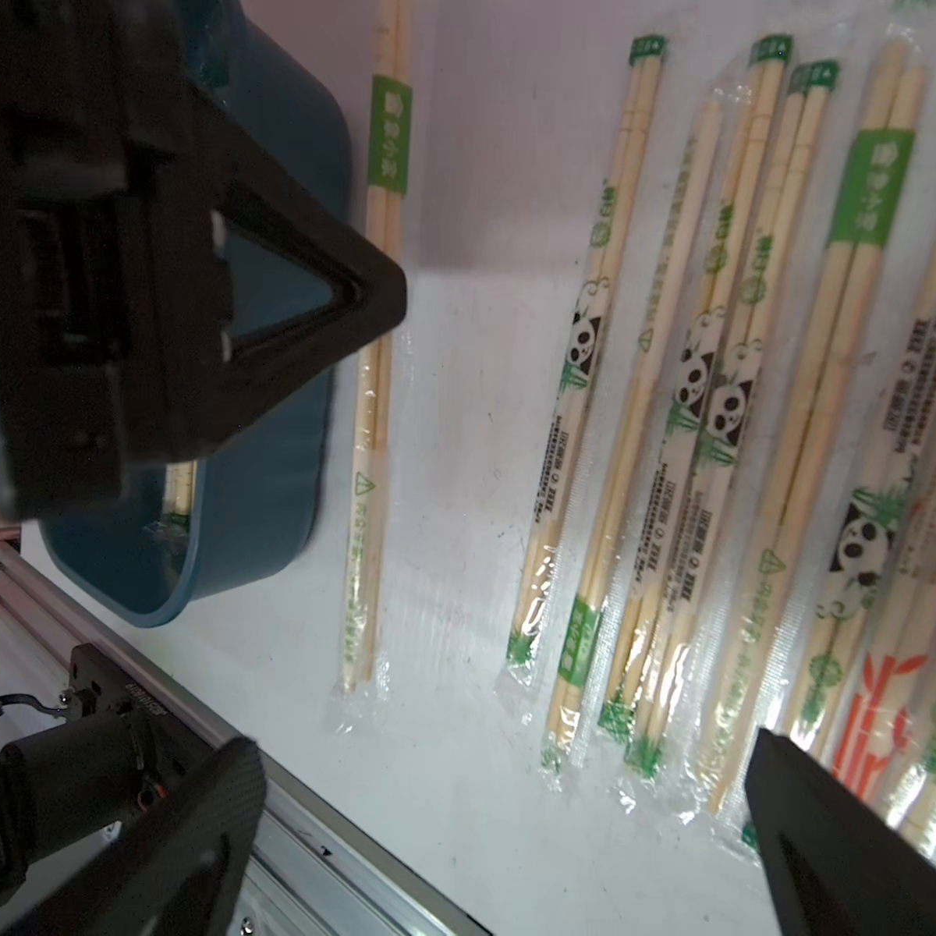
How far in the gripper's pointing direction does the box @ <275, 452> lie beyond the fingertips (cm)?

Roughly 14 cm ahead of the tips.

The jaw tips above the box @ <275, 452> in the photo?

No.

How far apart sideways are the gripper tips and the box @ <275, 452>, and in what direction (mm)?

That's 104 mm left.

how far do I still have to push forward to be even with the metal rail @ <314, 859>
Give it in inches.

Roughly 3 in ahead of the tips.

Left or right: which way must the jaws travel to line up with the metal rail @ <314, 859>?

Looks like left.

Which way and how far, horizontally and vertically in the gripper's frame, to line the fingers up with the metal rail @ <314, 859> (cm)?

Go 10 cm left and 19 cm down.

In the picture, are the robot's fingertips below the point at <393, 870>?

No.

